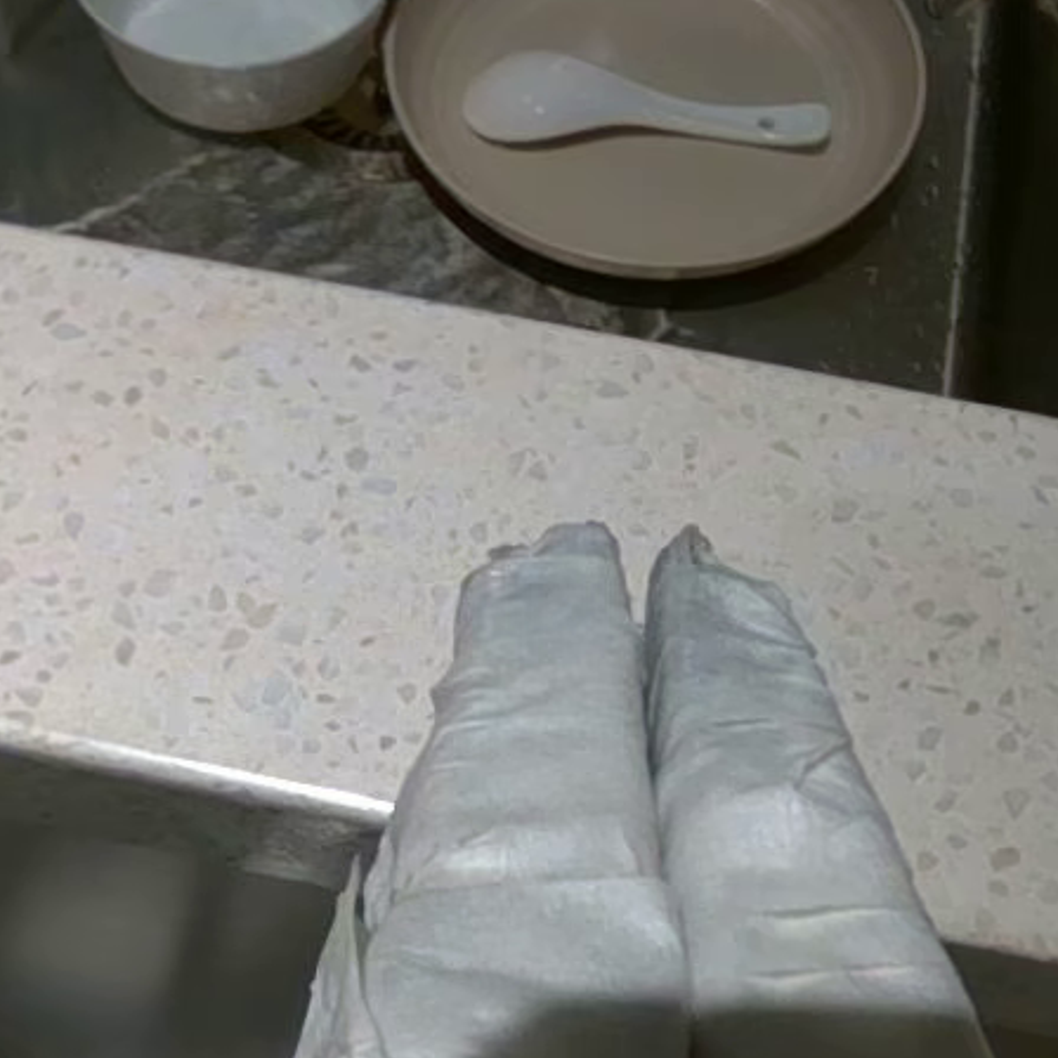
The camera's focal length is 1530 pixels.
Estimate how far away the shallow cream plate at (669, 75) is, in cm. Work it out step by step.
Actual size ≈ 18.3 cm
Edge pixels: (386, 75), (924, 75)
Size in the image = 924 − 386 = 538 px
Depth = focal length × actual size / size in the image = 1530 × 18.3 / 538 = 52.0 cm
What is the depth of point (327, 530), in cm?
21.9
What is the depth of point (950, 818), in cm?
20.2
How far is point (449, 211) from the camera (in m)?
0.52
